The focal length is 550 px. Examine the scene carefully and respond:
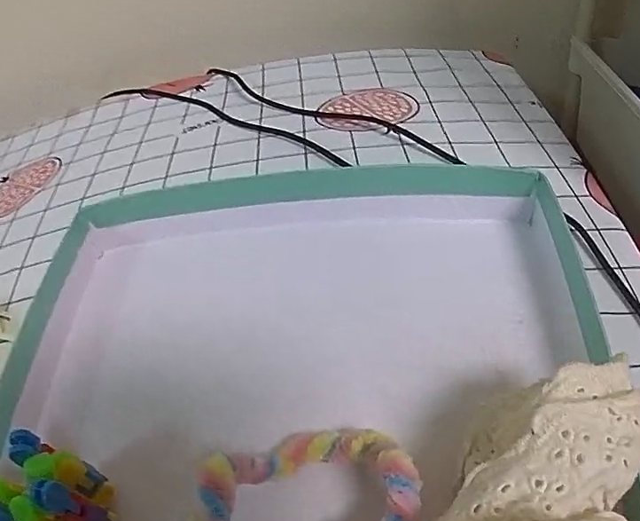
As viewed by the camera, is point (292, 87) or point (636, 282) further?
point (292, 87)

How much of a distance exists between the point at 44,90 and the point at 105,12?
10.2 centimetres

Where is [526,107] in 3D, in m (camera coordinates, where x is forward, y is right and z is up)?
(0.361, 0.139, 0.116)

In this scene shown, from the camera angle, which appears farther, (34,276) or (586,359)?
(34,276)

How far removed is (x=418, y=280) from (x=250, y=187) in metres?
0.092

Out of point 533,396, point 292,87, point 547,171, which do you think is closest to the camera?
point 533,396

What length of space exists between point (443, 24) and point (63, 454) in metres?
0.472

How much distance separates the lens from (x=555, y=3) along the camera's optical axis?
449mm

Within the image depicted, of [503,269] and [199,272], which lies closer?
[503,269]

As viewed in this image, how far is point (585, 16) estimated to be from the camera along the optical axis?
43.3 centimetres

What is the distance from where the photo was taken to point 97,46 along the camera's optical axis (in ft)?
1.548

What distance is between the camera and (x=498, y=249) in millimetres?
243

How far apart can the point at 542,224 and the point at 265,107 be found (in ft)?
0.739

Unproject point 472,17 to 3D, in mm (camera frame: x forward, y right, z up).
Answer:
(468, 132, 239)

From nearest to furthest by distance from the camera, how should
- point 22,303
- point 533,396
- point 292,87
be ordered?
point 533,396
point 22,303
point 292,87

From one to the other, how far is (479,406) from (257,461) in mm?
82

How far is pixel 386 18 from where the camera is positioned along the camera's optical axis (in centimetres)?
47.3

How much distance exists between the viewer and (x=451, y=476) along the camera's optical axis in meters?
0.166

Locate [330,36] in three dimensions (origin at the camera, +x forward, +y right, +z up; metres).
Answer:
(0.486, 0.005, 0.214)

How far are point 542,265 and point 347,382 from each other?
0.101 meters

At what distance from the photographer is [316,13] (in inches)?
18.52

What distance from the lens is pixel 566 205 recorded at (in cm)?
27.5

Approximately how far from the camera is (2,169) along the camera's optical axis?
405mm
